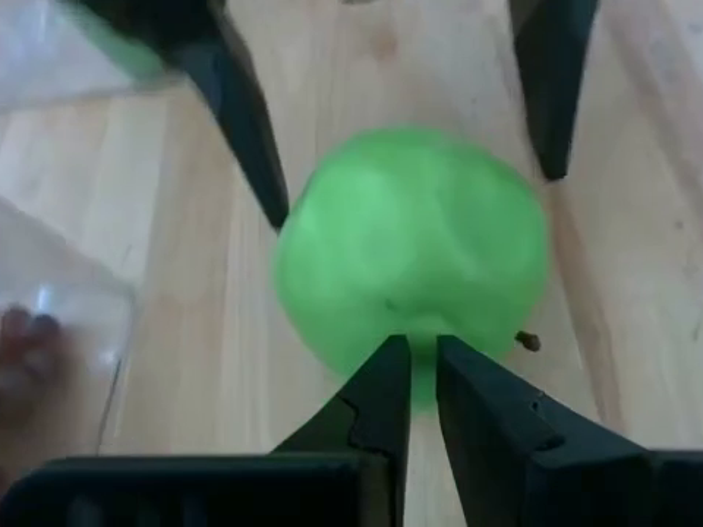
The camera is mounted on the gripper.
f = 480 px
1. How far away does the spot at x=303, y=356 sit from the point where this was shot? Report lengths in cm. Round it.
The spot at x=303, y=356 sits about 20 cm away.
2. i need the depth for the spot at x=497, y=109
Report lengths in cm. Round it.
About 21 cm.
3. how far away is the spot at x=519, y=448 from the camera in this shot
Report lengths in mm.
The depth is 58 mm.
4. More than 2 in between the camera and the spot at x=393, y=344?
yep
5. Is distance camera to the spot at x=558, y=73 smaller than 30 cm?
yep
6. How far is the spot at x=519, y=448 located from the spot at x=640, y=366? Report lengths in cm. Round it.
Straight line: 12 cm.
